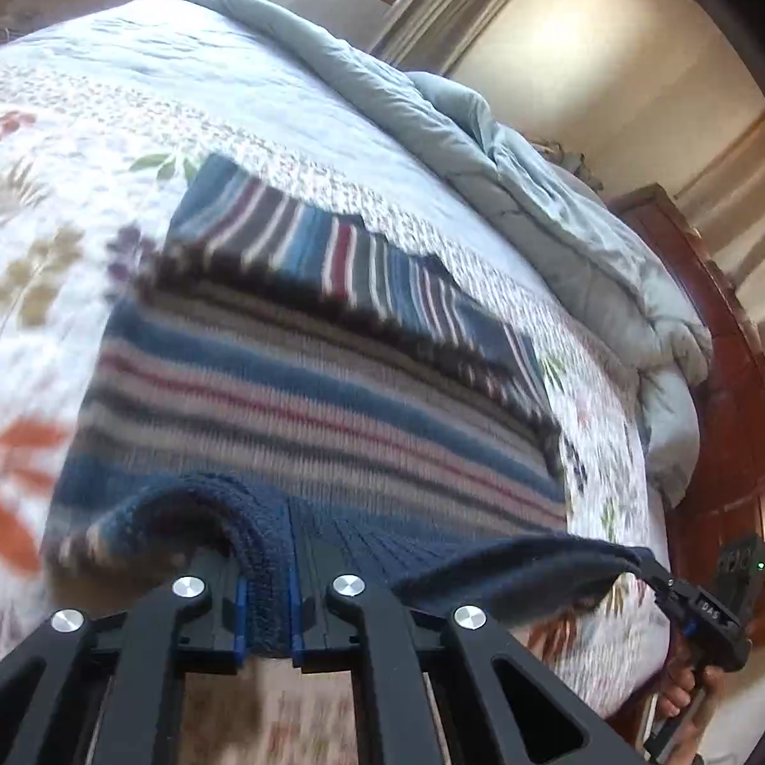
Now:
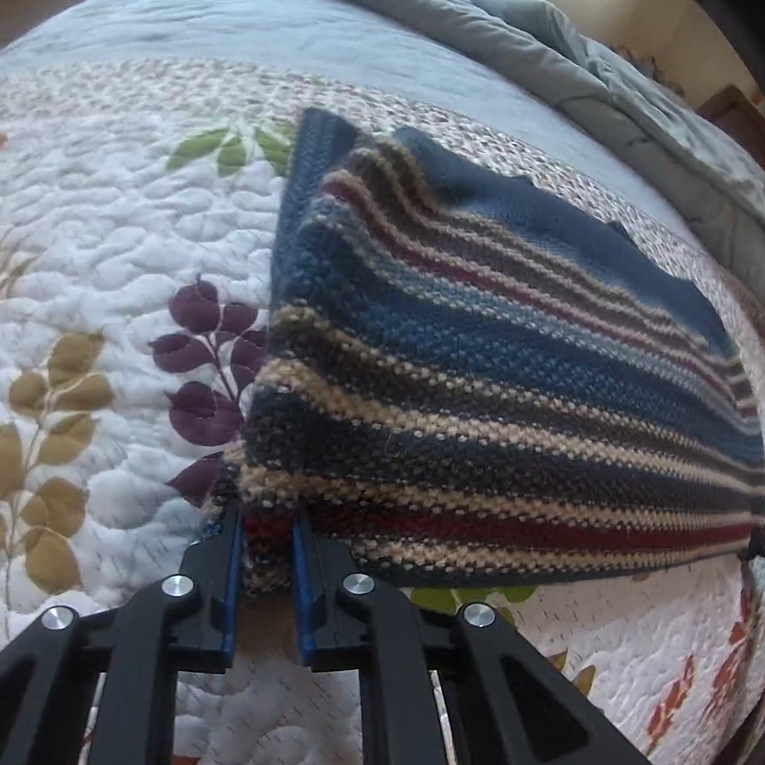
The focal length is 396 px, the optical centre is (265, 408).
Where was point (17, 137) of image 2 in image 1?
[43, 122]
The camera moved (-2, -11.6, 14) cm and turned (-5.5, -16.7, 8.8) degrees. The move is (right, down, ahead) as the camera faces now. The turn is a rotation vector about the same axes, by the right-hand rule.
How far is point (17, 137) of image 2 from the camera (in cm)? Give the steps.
Same point in image 1: (43, 122)
Lens distortion: too large to triangulate
Depth by eye ≈ 20.0 cm
